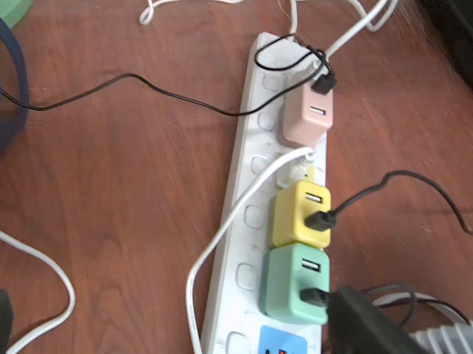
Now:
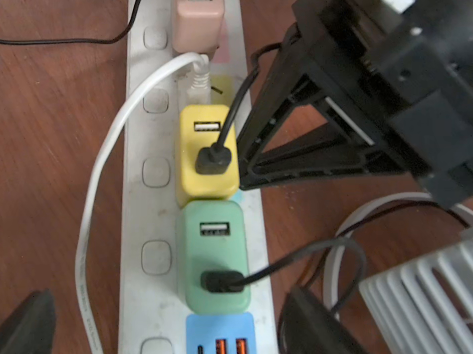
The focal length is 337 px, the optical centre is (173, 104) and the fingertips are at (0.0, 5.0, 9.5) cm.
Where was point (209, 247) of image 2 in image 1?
[307, 275]
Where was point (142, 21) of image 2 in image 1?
[264, 109]
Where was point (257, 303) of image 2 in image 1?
[312, 335]
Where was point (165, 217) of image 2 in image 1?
[255, 250]
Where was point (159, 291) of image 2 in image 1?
[245, 301]
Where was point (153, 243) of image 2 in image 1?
[245, 265]
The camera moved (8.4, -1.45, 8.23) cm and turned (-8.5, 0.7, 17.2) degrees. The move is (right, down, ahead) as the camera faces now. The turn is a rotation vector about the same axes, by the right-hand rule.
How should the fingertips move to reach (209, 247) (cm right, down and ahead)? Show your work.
In image 1: (307, 275)
Lens distortion: small
With the camera's turn undone = (307, 275) rotated by (8.5, -0.7, -17.2) degrees = (330, 173)
Parallax in x = 330 - 209 = 121 px
Pixels from centre = 330 - 173 = 157 px
Depth = (focal length · move right - pixels from centre · move ahead) / parallax = (337 · 8.4 - 157 · 8.23) / 121 = (2830.8 - 1292.11) / 121 = 1538.69 / 121 = 12.7 cm
Right of the camera ≈ 1.4 cm
Down from the camera ≈ 5.1 cm
Offset = (right, down, depth) - fingertips = (1.4, 5.1, 12.7) - (0.0, 5.0, 9.5) = (1.4, 0.1, 3.2) cm
Would closing now pinch that exact spot? no
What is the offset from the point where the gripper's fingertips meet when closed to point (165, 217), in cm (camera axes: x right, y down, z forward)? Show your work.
In image 1: (255, 250)
Lens distortion: small
With the camera's turn undone = (255, 250) rotated by (8.5, -0.7, -17.2) degrees = (277, 166)
Parallax in x = 277 - 165 = 112 px
Pixels from centre = 277 - 173 = 104 px
Depth = (focal length · move right - pixels from centre · move ahead) / parallax = (337 · 8.4 - 104 · 8.23) / 112 = (2830.8 - 855.92) / 112 = 1974.88 / 112 = 17.6 cm
Right of the camera ≈ -0.4 cm
Down from the camera ≈ 5.6 cm
Offset = (right, down, depth) - fingertips = (-0.4, 5.6, 17.6) - (0.0, 5.0, 9.5) = (-0.4, 0.6, 8.1) cm
Would closing now pinch that exact spot? no
